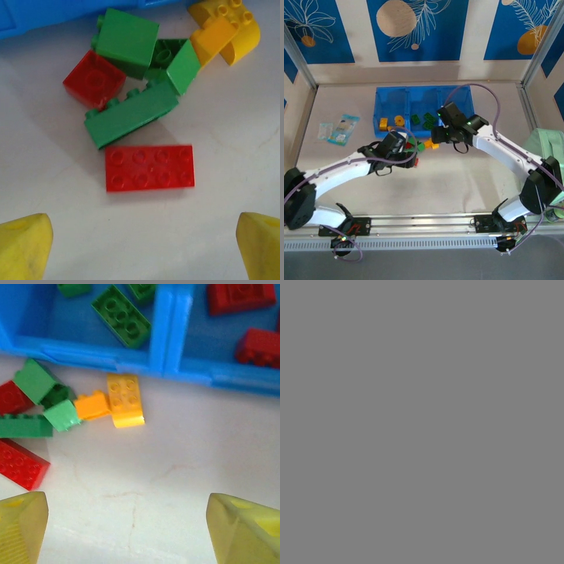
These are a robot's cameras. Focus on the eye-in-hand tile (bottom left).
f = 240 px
the yellow brick at pixel (125, 401) depth along approach from the fingertips (cm) ... 15.3
lateral move to align with the yellow brick at pixel (125, 401) (cm; count right as positive) ... -0.3
